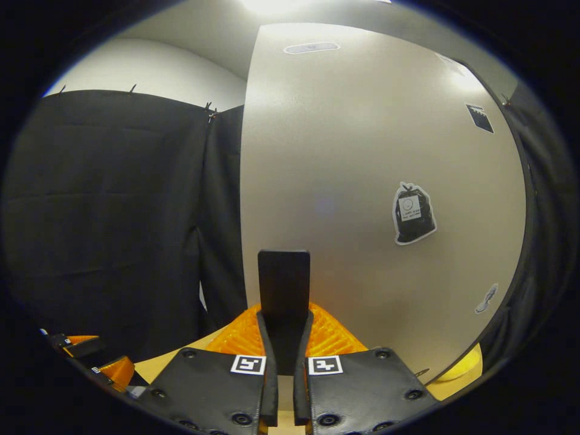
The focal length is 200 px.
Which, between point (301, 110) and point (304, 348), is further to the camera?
point (301, 110)

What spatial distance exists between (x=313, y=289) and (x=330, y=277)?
18 mm

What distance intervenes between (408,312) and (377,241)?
0.267ft

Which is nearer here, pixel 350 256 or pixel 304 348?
pixel 304 348

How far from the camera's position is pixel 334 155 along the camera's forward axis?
0.434 feet

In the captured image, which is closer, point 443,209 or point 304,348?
point 304,348

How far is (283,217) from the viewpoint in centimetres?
14.4

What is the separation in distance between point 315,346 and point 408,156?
154 mm

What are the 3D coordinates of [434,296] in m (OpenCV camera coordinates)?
(0.123, 0.074, 0.115)

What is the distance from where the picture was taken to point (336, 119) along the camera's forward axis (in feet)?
0.424

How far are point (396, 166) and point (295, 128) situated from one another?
0.274 ft

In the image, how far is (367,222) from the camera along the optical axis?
129 millimetres

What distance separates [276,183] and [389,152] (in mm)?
90

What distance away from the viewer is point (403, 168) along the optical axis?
0.120m

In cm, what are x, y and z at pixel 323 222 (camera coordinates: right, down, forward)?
(2.4, 0.4, 13.7)

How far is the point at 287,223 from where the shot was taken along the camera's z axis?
0.470 feet

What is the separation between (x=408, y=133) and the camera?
11.6cm

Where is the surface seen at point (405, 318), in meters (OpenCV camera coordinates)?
(0.101, 0.098, 0.122)

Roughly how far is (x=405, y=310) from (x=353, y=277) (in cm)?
6.3

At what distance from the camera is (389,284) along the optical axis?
12.6 centimetres

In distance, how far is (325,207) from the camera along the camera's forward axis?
0.136 meters
